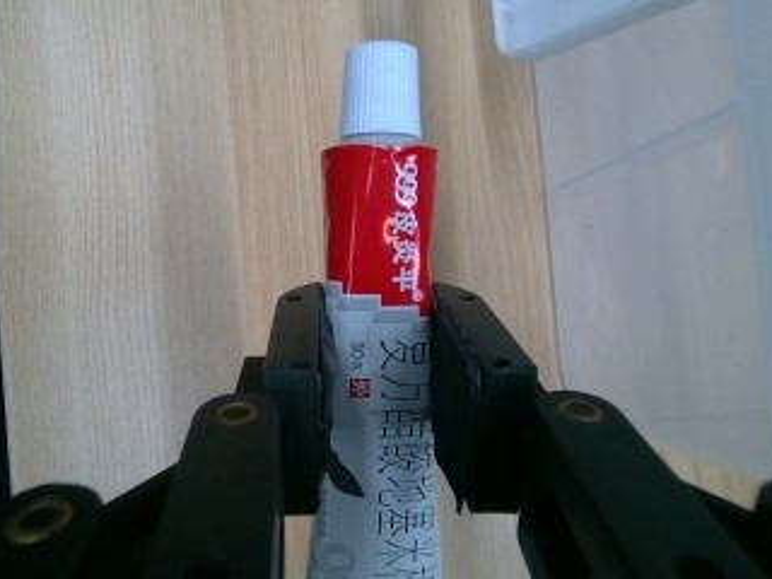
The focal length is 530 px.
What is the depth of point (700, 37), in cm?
20.7
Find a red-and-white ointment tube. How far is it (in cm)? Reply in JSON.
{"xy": [377, 522], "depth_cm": 9.4}
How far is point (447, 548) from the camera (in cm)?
18.9
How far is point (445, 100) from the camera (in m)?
0.194
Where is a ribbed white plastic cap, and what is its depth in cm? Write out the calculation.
Position in the image: (379, 73)
Opposite edges: (381, 42), (381, 133)
Apparent size = 133 - 42 = 91 px
Actual size ~ 1.7 cm
Distance from the camera = focal length * actual size / apparent size = 530 * 1.7 / 91 = 9.9 cm
